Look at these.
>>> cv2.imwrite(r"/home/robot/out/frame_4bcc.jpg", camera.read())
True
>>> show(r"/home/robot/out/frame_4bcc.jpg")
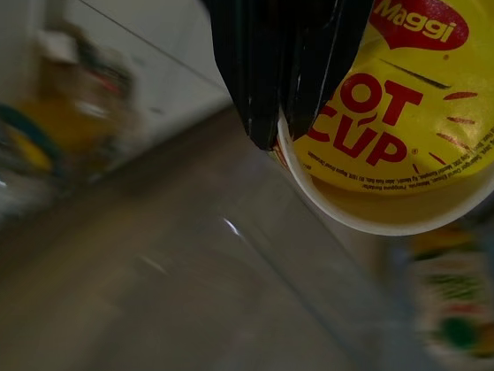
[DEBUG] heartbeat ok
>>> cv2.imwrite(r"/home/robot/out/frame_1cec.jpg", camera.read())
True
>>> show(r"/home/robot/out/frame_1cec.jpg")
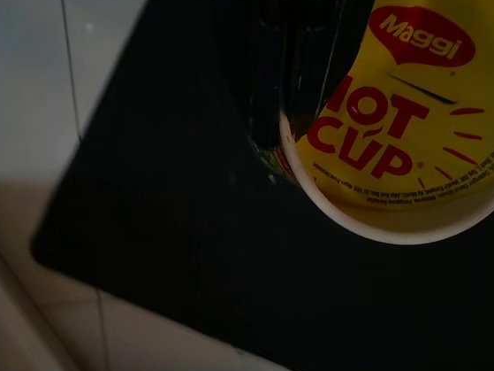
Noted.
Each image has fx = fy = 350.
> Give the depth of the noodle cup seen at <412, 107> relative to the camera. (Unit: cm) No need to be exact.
12 cm
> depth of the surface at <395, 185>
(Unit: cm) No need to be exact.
12 cm
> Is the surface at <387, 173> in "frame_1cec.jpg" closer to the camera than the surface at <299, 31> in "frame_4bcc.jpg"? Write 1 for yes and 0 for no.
0
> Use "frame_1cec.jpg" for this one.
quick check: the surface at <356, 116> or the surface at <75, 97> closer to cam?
the surface at <356, 116>
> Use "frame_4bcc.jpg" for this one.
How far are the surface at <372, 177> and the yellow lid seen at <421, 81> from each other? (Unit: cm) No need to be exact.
3 cm
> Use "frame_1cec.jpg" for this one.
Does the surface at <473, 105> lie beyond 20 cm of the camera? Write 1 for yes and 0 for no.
0
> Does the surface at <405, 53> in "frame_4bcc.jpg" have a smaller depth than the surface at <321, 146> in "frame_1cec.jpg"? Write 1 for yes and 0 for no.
1
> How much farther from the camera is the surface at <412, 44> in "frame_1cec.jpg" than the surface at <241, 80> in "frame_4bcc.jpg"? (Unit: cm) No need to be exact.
4 cm
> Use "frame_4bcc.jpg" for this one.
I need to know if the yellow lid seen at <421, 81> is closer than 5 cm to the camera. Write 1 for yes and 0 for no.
0
